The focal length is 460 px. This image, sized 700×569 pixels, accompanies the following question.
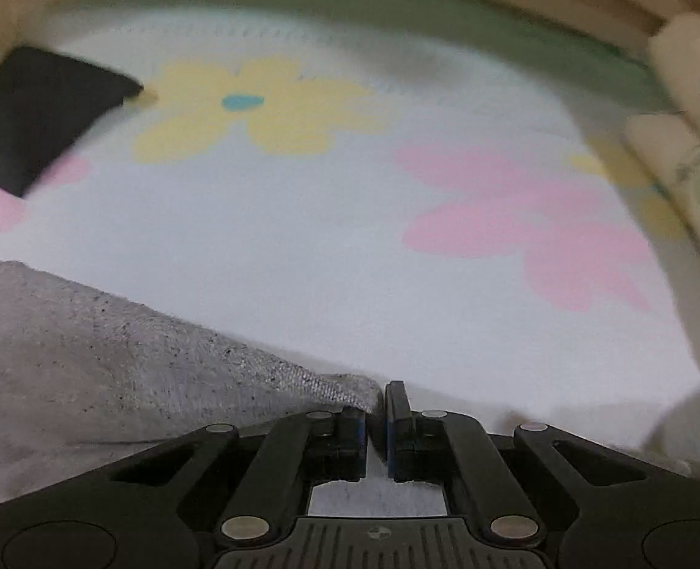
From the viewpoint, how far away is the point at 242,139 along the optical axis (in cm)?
47.9

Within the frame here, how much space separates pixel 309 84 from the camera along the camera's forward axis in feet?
1.895

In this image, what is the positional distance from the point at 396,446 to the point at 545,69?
2.954 feet

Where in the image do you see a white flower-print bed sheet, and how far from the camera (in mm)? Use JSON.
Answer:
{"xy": [323, 248], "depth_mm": 398}

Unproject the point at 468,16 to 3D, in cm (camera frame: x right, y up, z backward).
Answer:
(25.2, 60.5, -87.7)

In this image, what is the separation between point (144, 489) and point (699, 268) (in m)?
0.649

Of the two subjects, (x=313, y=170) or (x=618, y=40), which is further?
(x=618, y=40)

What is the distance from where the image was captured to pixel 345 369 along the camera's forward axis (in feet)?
1.079

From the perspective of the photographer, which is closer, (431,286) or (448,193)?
(431,286)

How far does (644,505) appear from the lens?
58 mm

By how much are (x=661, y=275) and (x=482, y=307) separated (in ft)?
0.883

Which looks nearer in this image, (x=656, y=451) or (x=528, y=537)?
(x=528, y=537)

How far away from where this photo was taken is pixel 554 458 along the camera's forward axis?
78 millimetres

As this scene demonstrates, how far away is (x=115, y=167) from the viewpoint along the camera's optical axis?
1.402 feet

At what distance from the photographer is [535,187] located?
1.678ft

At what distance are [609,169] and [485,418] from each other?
472 mm

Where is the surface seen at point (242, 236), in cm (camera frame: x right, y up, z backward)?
(-9.4, 4.2, -39.2)

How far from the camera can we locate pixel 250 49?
0.628m
